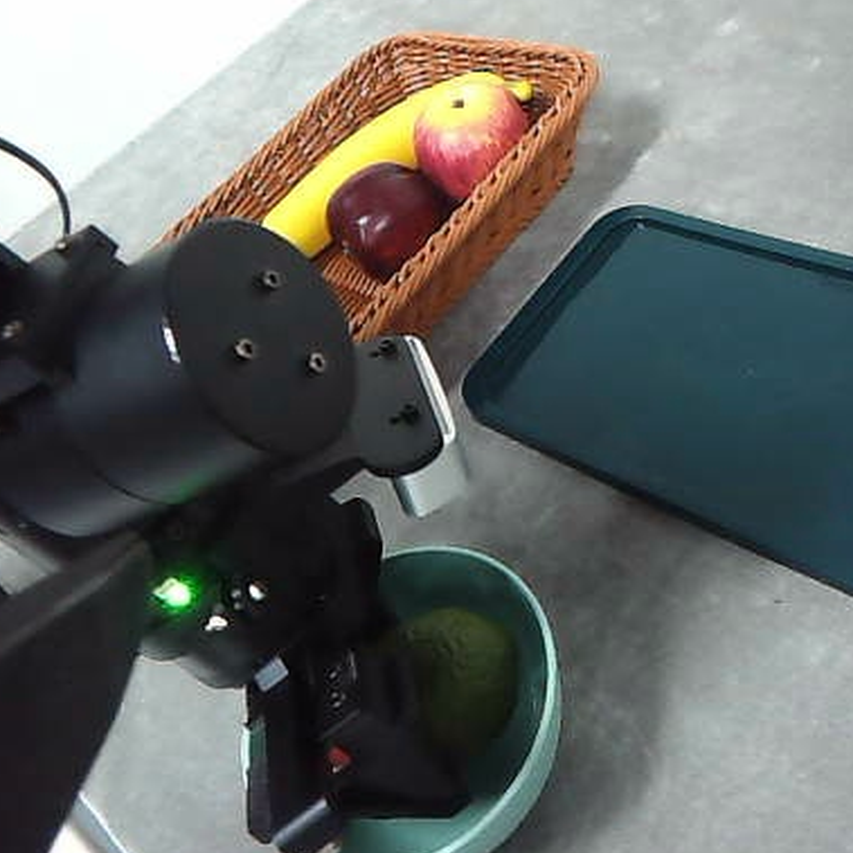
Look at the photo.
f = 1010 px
**In image coordinates, is the dark teal tray seen at (797, 392) located right or left of the bowl seen at (541, 694)?**
Right.

**What horizontal direction, left or right, takes the dark teal tray seen at (797, 392) to the banana in this picture?**
Left.

**Toward the dark purple fruit seen at (381, 212): does the avocado go closer to the camera or farther from the camera?**
Farther.

**Tell me whether the banana has to head closer to the camera or farther from the camera to reach the bowl seen at (541, 694).**
Closer.

**Measured against the bowl seen at (541, 694), does the dark purple fruit seen at (381, 212) sit left or right in the frame?**
Left.

**The bowl seen at (541, 694) doesn't move. Which direction in the frame, up or down, does the banana have to travel to reach it?**
Down.

